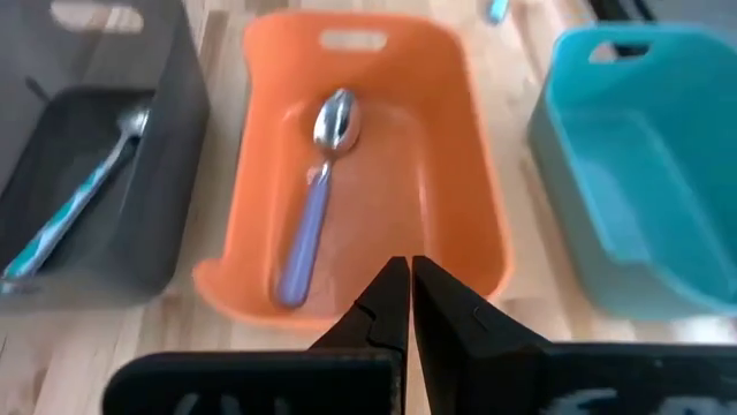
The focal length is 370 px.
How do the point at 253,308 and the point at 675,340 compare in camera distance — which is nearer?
the point at 253,308

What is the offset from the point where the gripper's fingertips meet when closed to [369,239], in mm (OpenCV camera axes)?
(-15, 2, 148)

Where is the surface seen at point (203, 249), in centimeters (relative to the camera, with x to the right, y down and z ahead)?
(-11.4, 2.7, 24.7)

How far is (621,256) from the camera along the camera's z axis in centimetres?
20.6

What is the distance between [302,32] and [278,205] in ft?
0.40

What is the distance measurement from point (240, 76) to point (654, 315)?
0.35 metres

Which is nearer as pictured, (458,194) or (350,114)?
(458,194)

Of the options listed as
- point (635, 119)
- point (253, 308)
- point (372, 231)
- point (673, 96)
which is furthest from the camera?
point (635, 119)

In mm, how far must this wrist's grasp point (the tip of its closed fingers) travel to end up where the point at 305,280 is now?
138

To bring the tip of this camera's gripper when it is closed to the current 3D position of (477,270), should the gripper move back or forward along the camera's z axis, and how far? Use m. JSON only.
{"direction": "forward", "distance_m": 0.089}

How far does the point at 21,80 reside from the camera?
26.8cm

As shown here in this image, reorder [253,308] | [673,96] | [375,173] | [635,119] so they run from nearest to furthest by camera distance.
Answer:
1. [253,308]
2. [375,173]
3. [673,96]
4. [635,119]

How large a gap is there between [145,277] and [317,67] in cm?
18.3

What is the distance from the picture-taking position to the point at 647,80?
0.30 meters

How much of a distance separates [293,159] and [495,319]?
23.8 cm

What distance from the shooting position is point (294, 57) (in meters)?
0.27

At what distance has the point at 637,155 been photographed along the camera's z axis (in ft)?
1.03

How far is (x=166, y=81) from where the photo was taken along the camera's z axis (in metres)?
0.21

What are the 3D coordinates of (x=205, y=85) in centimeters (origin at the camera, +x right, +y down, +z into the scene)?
(-13.1, -9.4, 28.7)

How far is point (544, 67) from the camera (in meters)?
0.36

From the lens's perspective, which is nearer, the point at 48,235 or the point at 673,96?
the point at 48,235

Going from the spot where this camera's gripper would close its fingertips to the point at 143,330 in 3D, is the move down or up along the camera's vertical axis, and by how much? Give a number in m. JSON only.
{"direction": "down", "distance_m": 0.053}

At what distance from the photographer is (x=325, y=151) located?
28.3 centimetres

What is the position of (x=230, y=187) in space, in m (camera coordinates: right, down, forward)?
(-0.105, -0.015, 0.271)

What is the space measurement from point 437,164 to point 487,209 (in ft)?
0.29

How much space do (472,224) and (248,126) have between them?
14.9cm

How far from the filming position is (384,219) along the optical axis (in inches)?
10.42
